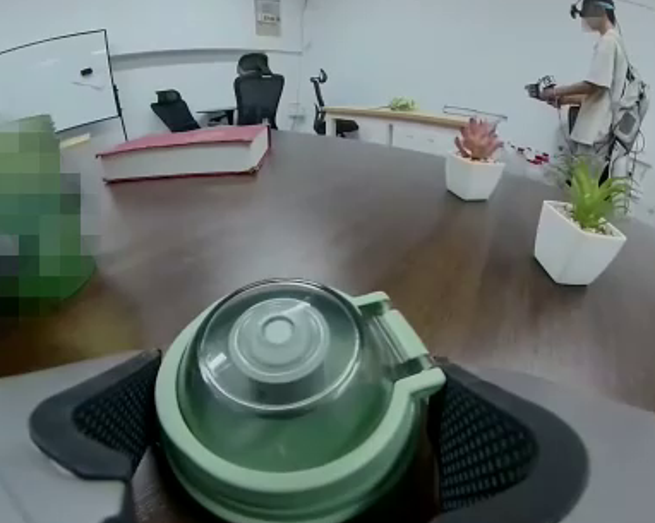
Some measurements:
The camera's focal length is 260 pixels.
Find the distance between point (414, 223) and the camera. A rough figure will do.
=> 0.2 m.
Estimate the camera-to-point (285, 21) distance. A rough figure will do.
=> Its depth is about 2.8 m.
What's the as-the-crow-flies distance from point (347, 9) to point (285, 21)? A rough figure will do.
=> That's roughly 0.9 m.
